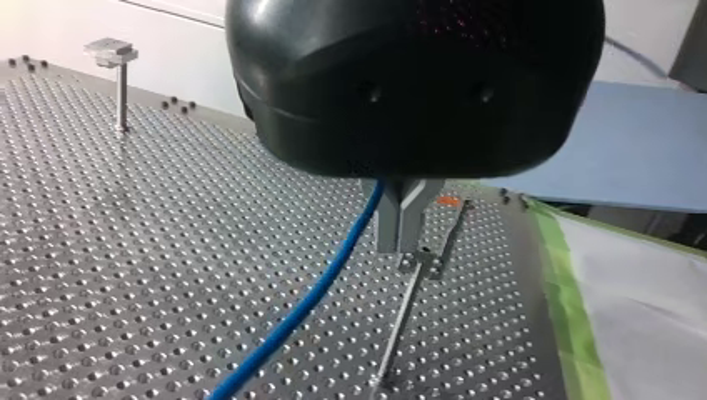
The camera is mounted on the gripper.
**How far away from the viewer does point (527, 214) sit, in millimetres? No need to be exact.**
736 millimetres

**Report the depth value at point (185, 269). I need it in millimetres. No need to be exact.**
451 millimetres

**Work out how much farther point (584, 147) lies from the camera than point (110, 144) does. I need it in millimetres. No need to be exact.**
288 millimetres

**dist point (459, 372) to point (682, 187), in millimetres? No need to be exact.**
605 millimetres

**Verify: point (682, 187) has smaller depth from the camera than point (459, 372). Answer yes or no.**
No

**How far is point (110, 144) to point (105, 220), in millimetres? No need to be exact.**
172 millimetres

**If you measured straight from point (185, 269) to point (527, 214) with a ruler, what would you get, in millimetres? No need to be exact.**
492 millimetres

